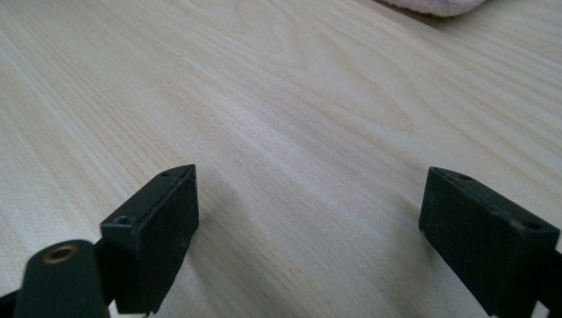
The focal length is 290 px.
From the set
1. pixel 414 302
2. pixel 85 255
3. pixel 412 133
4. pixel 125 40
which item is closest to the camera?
pixel 85 255

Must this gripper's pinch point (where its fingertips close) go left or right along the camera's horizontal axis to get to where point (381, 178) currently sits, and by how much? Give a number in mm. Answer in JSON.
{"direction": "right", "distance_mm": 30}

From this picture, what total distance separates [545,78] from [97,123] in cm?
20.4

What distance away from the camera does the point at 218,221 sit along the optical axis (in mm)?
103

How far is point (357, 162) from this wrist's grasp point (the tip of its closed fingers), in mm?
22

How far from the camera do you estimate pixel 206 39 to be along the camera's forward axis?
0.147 meters

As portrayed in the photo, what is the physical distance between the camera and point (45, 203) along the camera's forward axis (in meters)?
0.107

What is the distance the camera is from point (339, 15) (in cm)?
15.5

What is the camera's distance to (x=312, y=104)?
0.127m

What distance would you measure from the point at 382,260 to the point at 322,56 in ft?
0.315

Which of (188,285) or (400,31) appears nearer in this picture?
(188,285)

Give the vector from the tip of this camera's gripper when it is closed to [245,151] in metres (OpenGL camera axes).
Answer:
(-0.023, 0.009, -0.004)

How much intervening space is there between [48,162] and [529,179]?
0.623ft

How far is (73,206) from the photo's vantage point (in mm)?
106

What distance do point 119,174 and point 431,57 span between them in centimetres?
15.0

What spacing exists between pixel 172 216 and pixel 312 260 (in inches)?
1.94

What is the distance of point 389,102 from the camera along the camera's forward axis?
0.128 metres

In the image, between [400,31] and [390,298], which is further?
[400,31]

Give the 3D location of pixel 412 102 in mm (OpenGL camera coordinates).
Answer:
(59, 25, -128)

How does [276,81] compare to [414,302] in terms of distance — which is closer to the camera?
[414,302]

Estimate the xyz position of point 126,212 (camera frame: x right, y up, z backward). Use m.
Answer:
(-0.033, -0.012, -0.062)

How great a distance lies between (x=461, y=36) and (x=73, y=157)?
190 mm

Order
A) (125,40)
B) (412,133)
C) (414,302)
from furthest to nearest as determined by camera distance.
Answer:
(125,40)
(412,133)
(414,302)

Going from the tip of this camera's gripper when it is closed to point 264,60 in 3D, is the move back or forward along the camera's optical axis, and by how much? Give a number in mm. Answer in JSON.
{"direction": "forward", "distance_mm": 27}

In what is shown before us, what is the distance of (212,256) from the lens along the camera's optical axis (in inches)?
3.85

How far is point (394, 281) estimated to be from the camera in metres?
0.094

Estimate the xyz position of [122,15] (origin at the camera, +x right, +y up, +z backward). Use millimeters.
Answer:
(-86, 78, -156)
